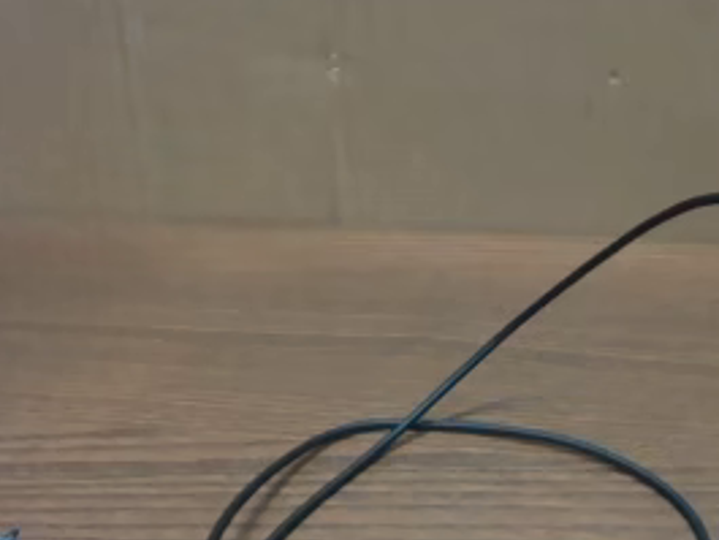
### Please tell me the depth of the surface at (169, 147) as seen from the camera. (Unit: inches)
26.3in or so.

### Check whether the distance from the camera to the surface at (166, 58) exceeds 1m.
no

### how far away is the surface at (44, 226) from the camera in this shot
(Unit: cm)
Around 68.7cm.

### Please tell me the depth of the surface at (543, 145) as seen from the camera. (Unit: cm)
Around 60.2cm.

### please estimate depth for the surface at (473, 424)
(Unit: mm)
Maybe 424mm.

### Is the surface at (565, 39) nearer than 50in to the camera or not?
yes

